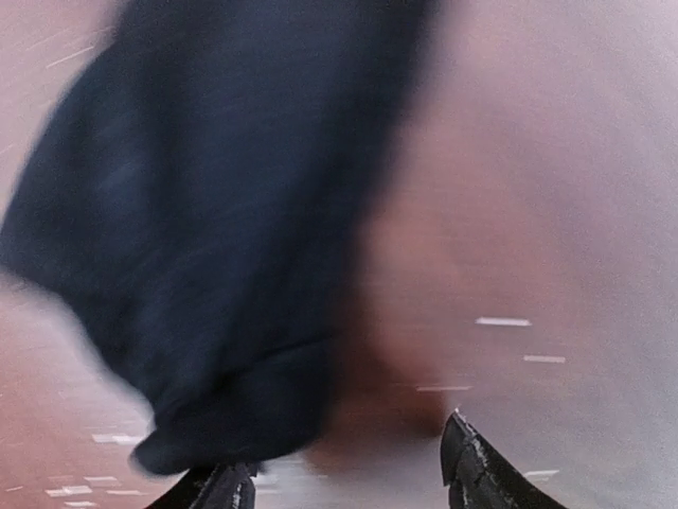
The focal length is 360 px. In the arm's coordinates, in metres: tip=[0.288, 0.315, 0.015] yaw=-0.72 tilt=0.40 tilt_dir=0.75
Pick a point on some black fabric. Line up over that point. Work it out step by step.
Black fabric: pixel (201, 177)
Spot straight below the gripper: (349, 436)
Error right in the image ~ -0.039 m
Error up in the image ~ 0.075 m
Image right, in the arm's axes = (cos(yaw), sin(yaw)) = (cos(-0.72), sin(-0.72)) = (0.752, -0.659)
Image up, in the arm's axes = (-sin(yaw), cos(yaw)) = (0.659, 0.752)
Move = error right * image right + error up * image up = -0.039 * (0.752, -0.659) + 0.075 * (0.659, 0.752) = (0.020, 0.082) m
New position = tip + move = (0.288, 0.315) + (0.020, 0.082) = (0.308, 0.397) m
Length of the move = sqrt(0.020**2 + 0.082**2) = 0.084 m
Lined up to begin with (within 0.02 m)? 0.084 >= 0.02, so no
